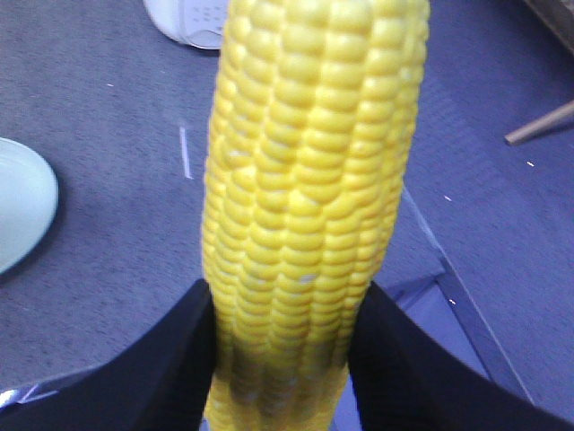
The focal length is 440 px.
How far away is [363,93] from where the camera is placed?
8.0 centimetres

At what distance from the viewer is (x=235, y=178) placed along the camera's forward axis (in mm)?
92

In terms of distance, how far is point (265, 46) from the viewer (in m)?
0.078

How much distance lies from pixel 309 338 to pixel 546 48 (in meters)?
0.921

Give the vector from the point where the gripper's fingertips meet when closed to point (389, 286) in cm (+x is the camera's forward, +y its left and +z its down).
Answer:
(38.6, -11.7, 6.8)

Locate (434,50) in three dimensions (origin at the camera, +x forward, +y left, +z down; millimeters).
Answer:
(772, -255, -259)

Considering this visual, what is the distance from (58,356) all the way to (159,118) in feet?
1.005

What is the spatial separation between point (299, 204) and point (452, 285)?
0.503 metres

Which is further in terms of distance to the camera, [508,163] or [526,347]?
[508,163]

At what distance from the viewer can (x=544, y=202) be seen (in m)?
0.621

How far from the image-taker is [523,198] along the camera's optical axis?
24.31 inches

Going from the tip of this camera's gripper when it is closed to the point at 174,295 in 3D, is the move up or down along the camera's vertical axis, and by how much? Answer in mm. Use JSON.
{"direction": "down", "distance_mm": 68}

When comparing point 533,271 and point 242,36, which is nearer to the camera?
point 242,36

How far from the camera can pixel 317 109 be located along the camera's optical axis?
0.081 m

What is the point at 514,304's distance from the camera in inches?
20.54

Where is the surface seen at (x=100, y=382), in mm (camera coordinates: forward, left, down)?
(74, 31, 30)

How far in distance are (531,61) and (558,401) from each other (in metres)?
0.588

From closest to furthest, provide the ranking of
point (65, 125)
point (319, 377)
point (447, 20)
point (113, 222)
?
point (319, 377) → point (113, 222) → point (65, 125) → point (447, 20)

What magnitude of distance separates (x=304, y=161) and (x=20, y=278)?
1.490 feet

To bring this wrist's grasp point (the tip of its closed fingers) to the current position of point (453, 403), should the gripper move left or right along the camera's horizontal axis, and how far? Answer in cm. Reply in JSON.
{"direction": "right", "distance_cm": 2.6}

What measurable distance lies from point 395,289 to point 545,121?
351 mm

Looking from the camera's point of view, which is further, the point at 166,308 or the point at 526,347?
the point at 526,347

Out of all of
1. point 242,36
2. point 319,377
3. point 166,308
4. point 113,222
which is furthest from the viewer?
point 113,222

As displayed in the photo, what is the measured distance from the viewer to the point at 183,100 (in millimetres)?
606

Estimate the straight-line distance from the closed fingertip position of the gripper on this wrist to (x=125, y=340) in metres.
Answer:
0.361

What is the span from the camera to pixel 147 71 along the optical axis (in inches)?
24.59

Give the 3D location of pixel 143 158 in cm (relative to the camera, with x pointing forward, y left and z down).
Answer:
(54.5, 17.6, -5.1)
